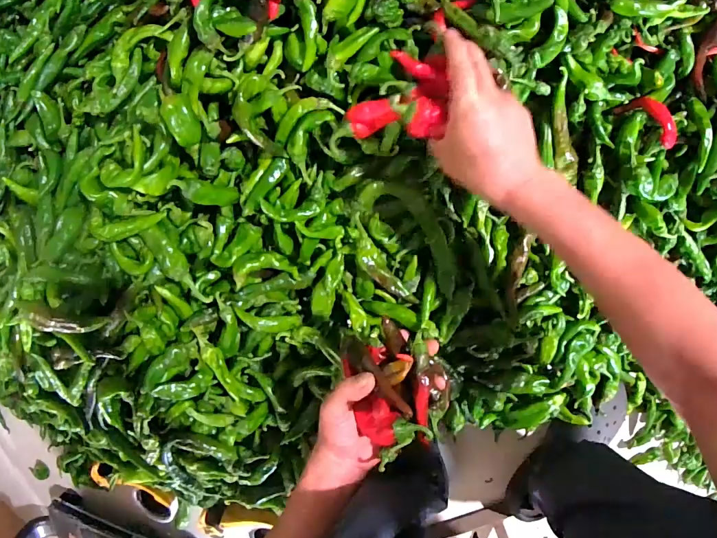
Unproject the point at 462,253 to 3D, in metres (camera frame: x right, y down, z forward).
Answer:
(0.119, -0.018, 0.472)

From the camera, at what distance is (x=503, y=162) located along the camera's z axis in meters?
0.318

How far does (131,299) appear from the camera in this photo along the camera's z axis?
0.456 m

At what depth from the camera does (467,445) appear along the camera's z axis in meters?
0.569

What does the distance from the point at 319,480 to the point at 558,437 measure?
0.363 meters

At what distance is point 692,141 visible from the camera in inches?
15.66

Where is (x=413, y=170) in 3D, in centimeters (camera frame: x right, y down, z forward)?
(5.8, -10.9, 45.7)

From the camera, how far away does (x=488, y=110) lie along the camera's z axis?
1.046 ft

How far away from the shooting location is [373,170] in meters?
0.488

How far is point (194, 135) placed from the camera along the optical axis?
38.1cm

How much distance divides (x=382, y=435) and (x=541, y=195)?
25.6 cm

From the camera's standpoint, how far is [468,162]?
328mm

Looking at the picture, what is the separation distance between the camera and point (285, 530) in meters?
0.351

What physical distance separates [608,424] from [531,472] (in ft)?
0.445

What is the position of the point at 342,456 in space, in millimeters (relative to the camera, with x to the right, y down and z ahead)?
(-21, 185, 391)

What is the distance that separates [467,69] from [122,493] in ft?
2.566
